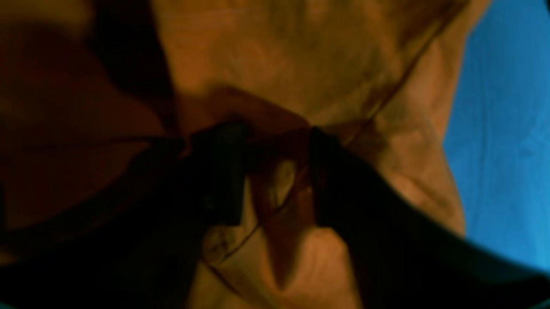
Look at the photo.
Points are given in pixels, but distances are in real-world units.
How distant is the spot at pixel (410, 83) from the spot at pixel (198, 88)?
11.3 centimetres
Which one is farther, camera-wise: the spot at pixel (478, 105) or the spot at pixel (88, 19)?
the spot at pixel (478, 105)
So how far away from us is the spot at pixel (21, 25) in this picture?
8.7 centimetres
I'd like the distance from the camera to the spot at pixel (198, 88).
10.1 centimetres
